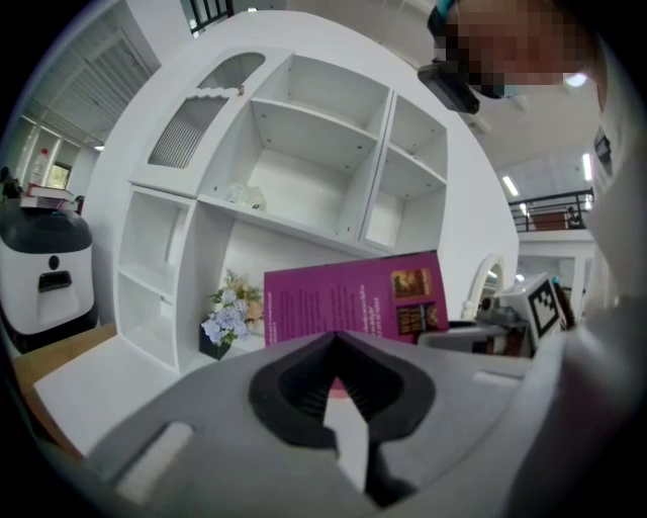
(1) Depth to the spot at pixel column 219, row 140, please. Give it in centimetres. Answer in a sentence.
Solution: Relative to the camera, the spot at pixel column 219, row 140 sits at a depth of 26.8 centimetres.
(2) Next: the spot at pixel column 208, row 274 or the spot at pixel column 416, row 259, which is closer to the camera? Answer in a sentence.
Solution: Of the spot at pixel column 208, row 274 and the spot at pixel column 416, row 259, the camera is closer to the spot at pixel column 416, row 259.
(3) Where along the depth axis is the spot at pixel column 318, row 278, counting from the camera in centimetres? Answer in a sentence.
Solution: The depth of the spot at pixel column 318, row 278 is 19.0 centimetres.
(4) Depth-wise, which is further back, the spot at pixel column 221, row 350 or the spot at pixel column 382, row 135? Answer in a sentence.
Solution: Seen from the camera, of the spot at pixel column 221, row 350 and the spot at pixel column 382, row 135 the further one is the spot at pixel column 221, row 350.
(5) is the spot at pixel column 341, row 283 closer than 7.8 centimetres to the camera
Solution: no
